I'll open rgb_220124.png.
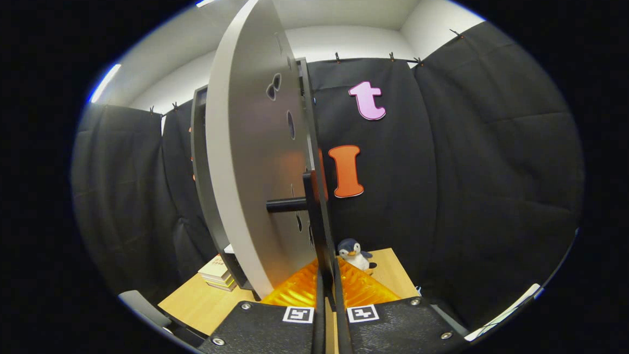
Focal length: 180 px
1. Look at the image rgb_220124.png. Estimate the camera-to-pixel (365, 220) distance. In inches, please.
approximately 33.2 in
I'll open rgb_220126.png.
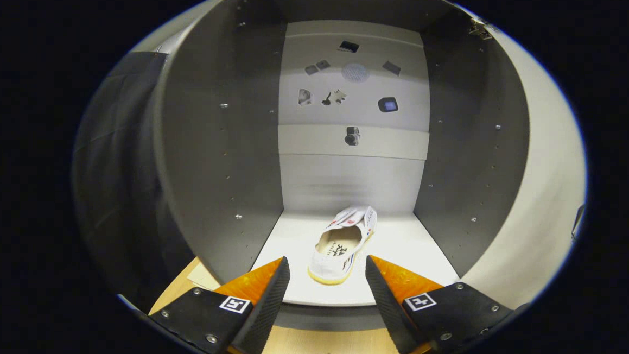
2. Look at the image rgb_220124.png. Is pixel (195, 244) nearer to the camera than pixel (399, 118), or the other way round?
pixel (399, 118)
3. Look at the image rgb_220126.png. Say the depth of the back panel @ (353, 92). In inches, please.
approximately 12.2 in
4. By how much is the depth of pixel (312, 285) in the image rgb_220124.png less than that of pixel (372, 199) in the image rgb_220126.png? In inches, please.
10.9 in
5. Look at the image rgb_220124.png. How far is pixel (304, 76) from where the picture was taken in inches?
approximately 14.4 in
